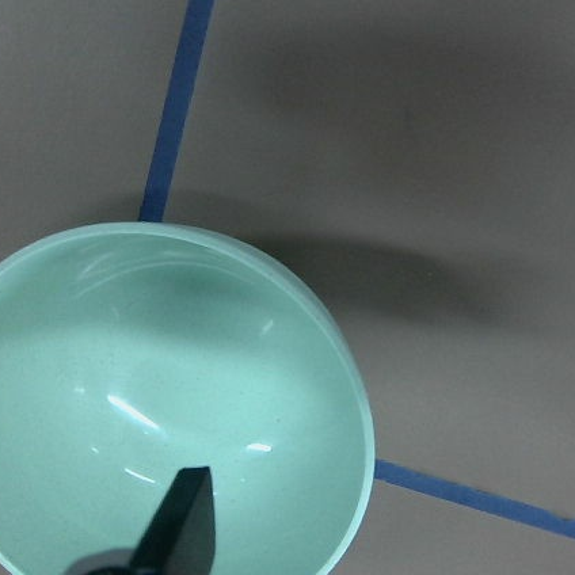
> Which way is the bowl at pixel (124, 354), left or right of the gripper jaws?
That's left.
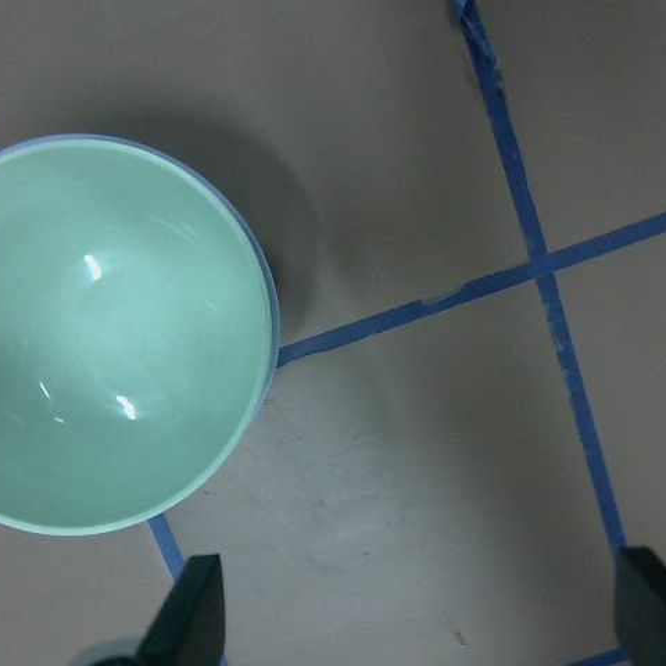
> Which way is the bowl at pixel (97, 301), left or right of the gripper jaws?
That's left.
